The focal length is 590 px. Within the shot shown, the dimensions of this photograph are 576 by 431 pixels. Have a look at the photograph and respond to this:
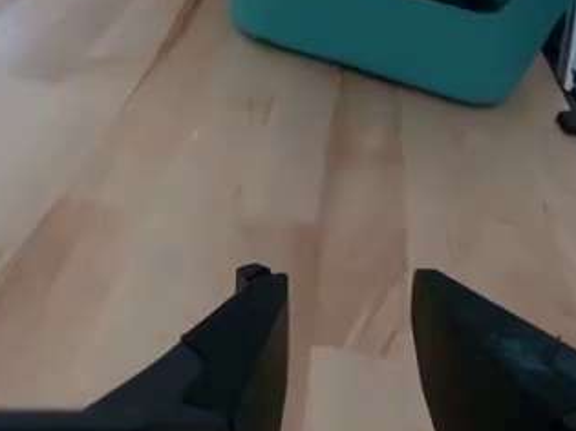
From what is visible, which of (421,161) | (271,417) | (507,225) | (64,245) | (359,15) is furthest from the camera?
(359,15)

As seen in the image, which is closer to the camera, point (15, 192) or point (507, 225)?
point (15, 192)

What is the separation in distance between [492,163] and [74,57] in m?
0.315

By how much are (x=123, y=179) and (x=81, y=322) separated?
10.3 centimetres

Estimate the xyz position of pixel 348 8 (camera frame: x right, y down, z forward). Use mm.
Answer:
(46, -157, 442)

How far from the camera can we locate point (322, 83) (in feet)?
1.535

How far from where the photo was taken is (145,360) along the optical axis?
0.838ft

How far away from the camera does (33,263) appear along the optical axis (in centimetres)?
28.5

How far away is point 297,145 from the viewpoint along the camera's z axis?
0.397 metres

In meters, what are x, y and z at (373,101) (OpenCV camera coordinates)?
(0.067, -0.090, 0.461)

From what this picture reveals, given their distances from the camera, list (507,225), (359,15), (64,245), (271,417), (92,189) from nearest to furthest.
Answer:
(271,417) → (64,245) → (92,189) → (507,225) → (359,15)

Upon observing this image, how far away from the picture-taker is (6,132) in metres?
0.358

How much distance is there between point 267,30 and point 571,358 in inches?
17.51

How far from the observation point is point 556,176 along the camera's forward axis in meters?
0.422

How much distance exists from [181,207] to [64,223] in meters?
0.062

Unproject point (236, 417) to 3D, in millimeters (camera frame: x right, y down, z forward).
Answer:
(-5, 21, 62)

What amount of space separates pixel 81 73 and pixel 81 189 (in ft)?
0.427

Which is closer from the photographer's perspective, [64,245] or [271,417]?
[271,417]

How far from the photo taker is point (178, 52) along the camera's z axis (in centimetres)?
46.9

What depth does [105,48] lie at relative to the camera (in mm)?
455

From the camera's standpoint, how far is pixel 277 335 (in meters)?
0.087

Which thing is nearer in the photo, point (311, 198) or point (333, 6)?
point (311, 198)
